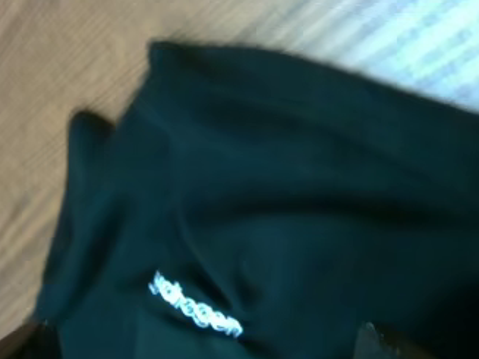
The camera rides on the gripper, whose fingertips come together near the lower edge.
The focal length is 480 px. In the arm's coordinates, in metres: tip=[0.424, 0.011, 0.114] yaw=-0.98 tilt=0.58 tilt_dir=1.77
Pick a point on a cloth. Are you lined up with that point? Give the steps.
Cloth: at (328, 204)
Where the gripper would land: (354, 207)
Error right in the image ≈ -0.010 m
Error up in the image ≈ -0.001 m
Image right, in the arm's axes = (cos(yaw), sin(yaw)) = (cos(-0.98), sin(-0.98)) = (0.557, -0.830)
Image up, in the arm's axes = (-sin(yaw), cos(yaw)) = (0.830, 0.557)
Move = error right × image right + error up × image up = -0.010 × (0.557, -0.830) + (-0.001) × (0.830, 0.557) = (-0.006, 0.008) m
New position = tip + move = (0.424, 0.011) + (-0.006, 0.008) = (0.418, 0.019) m
Length of the move = √((-0.006)² + 0.008²) = 0.010 m
Lined up (within 0.02 m)? 0.010 < 0.02, so yes
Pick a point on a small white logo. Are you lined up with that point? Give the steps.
Small white logo: at (211, 318)
Where the gripper would land: (354, 207)
Error right in the image ≈ -0.060 m
Error up in the image ≈ -0.064 m
Image right, in the arm's axes = (cos(yaw), sin(yaw)) = (cos(-0.98), sin(-0.98)) = (0.557, -0.830)
Image up, in the arm's axes = (-sin(yaw), cos(yaw)) = (0.830, 0.557)
Move = error right × image right + error up × image up = -0.060 × (0.557, -0.830) + (-0.064) × (0.830, 0.557) = (-0.087, 0.014) m
New position = tip + move = (0.424, 0.011) + (-0.087, 0.014) = (0.337, 0.025) m
Length of the move = √((-0.087)² + 0.014²) = 0.088 m
Lined up (within 0.02 m)? 0.088 ≥ 0.02, so no
